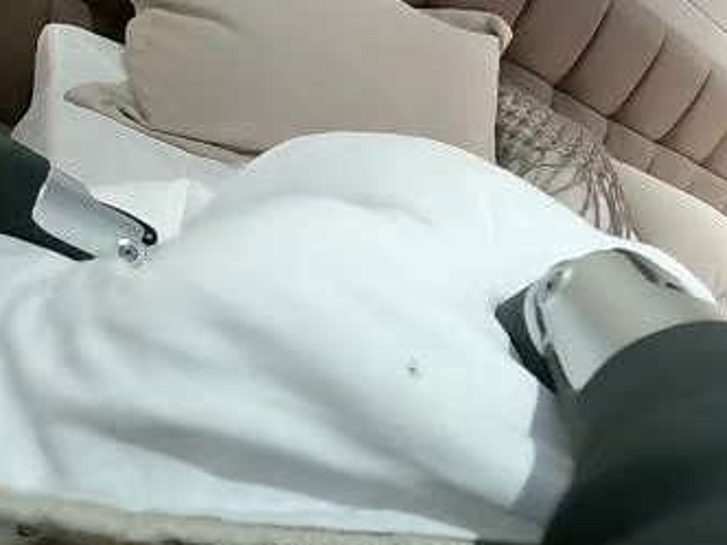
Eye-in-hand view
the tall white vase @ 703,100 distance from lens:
Not visible
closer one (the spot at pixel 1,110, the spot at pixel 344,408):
The spot at pixel 344,408
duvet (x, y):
268,333
